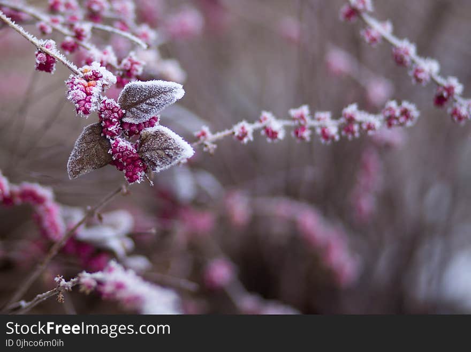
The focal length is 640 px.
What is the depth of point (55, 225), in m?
0.349
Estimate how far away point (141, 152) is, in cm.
27.5
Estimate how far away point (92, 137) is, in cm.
27.6
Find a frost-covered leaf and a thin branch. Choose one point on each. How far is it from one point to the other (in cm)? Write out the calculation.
Frost-covered leaf: at (147, 98), depth ≈ 27.1 cm
Thin branch: at (397, 43), depth ≈ 31.8 cm
Offset across the image ≈ 12.1 cm
Depth offset = 31.8 - 27.1 = 4.7 cm
Total distance = √(offset across the image² + depth offset²) = √(12.1² + 4.7²) = 13.0 cm
